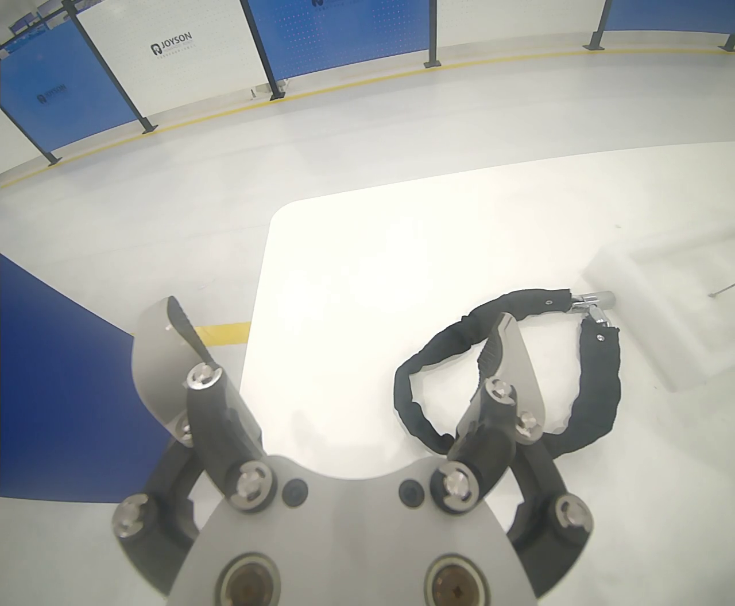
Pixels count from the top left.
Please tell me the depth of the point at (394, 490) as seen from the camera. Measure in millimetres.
62 millimetres.
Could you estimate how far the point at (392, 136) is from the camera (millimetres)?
1866 millimetres.
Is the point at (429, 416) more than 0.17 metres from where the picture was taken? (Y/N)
Y.
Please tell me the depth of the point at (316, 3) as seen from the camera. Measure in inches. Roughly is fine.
82 inches.
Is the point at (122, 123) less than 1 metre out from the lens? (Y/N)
N.
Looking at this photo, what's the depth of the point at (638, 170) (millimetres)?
415 millimetres.
